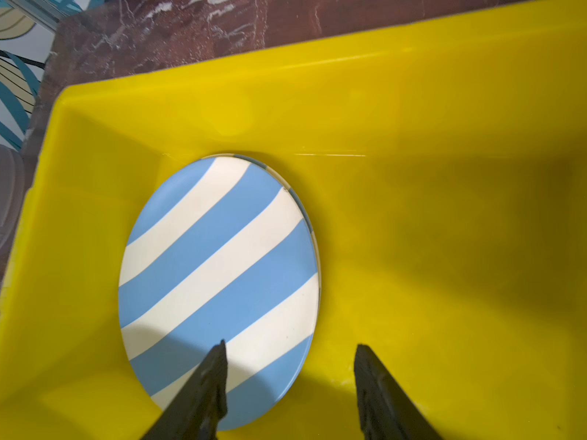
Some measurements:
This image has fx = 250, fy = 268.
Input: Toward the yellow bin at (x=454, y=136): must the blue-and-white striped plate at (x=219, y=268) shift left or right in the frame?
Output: right
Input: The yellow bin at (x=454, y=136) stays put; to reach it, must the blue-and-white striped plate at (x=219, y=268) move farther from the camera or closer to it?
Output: closer
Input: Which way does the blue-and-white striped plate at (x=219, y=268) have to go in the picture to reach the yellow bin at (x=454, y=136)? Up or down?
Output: up
